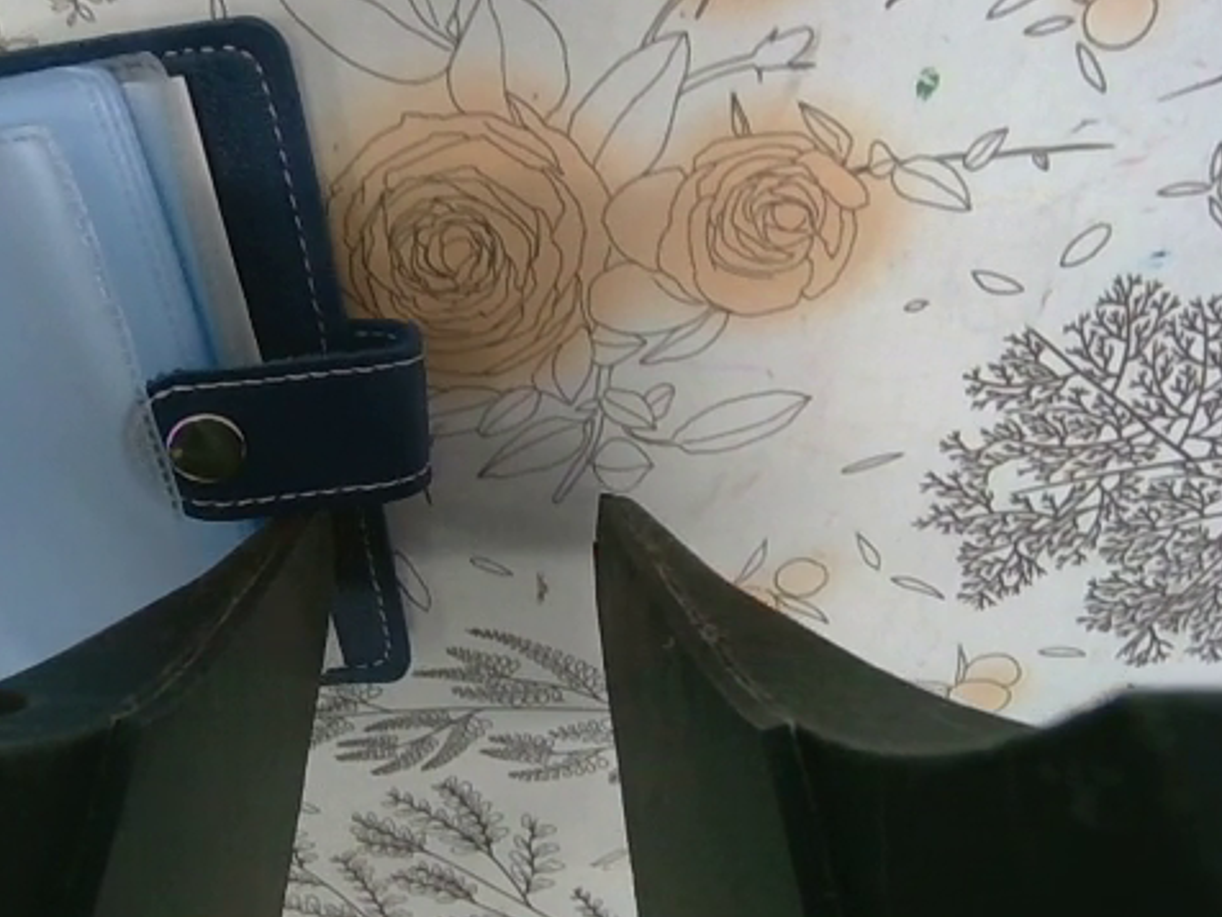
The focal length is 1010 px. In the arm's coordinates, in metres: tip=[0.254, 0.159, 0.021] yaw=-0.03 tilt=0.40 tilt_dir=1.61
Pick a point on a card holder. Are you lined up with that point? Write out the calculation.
Card holder: pixel (319, 425)
Going straight down, the gripper lands at: (463, 492)
Error right in the image ≈ -0.018 m
Error up in the image ≈ 0.023 m
Image right, in the arm's axes = (cos(yaw), sin(yaw)) = (cos(-0.03), sin(-0.03)) = (1.000, -0.030)
Image up, in the arm's axes = (-sin(yaw), cos(yaw)) = (0.030, 1.000)
Move = error right * image right + error up * image up = -0.018 * (1.000, -0.030) + 0.023 * (0.030, 1.000) = (-0.017, 0.024) m
Target = tip + move = (0.254, 0.159) + (-0.017, 0.024) = (0.237, 0.183) m
Distance to move = sqrt((-0.017)^2 + 0.024^2) = 0.029 m
Lined up (within 0.02 m)? 0.029 >= 0.02, so no
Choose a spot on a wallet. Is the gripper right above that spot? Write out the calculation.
Wallet: pixel (11, 342)
Going straight down, the gripper lands at: (463, 492)
Error right in the image ≈ -0.060 m
Error up in the image ≈ 0.030 m
Image right, in the arm's axes = (cos(yaw), sin(yaw)) = (cos(-0.03), sin(-0.03)) = (1.000, -0.030)
Image up, in the arm's axes = (-sin(yaw), cos(yaw)) = (0.030, 1.000)
Move = error right * image right + error up * image up = -0.060 * (1.000, -0.030) + 0.030 * (0.030, 1.000) = (-0.059, 0.032) m
Target = tip + move = (0.254, 0.159) + (-0.059, 0.032) = (0.195, 0.191) m
Distance to move = sqrt((-0.059)^2 + 0.032^2) = 0.067 m
Lined up (within 0.02 m)? 0.067 >= 0.02, so no
